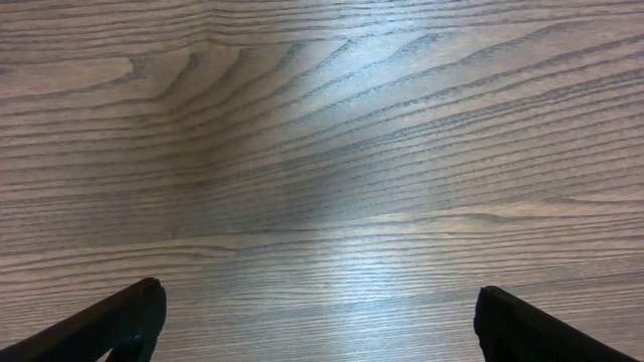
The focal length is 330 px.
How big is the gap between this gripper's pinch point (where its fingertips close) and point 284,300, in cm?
17.2

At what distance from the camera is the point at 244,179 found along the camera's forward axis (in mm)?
222

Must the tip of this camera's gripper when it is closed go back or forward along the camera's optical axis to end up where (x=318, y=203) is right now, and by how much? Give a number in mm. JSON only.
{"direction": "forward", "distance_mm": 135}

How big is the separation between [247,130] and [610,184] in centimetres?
26.5

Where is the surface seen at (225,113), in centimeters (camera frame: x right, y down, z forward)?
(-6.2, -4.4, 20.8)

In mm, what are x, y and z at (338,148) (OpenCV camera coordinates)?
(10, -23, 219)

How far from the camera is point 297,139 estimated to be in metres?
0.216

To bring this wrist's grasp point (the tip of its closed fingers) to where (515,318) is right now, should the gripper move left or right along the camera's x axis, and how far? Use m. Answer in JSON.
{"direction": "right", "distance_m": 0.046}

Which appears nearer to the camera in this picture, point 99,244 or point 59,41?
point 59,41

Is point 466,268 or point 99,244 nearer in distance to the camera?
point 99,244

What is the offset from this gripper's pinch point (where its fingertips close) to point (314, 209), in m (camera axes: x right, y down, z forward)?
(-0.005, -0.014, 0.137)

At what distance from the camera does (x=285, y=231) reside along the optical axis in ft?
0.774

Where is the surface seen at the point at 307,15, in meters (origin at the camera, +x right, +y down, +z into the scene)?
(-0.009, -0.099, 0.193)

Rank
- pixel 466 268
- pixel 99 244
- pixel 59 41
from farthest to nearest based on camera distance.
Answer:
pixel 466 268 > pixel 99 244 > pixel 59 41

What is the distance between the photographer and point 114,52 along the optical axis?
0.633 feet

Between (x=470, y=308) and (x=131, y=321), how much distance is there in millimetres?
262

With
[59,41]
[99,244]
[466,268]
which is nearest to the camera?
[59,41]

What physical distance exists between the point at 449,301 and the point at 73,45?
314mm

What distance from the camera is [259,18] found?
192mm

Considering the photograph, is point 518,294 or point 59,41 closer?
point 59,41

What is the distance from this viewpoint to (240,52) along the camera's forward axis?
0.197 metres

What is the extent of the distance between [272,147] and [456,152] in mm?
126

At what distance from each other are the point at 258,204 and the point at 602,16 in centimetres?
25.1

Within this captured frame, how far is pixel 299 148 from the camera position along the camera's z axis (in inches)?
8.56

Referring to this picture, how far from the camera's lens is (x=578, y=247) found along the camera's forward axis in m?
0.255

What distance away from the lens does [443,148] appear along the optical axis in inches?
8.77

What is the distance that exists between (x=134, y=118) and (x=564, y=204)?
1.008ft
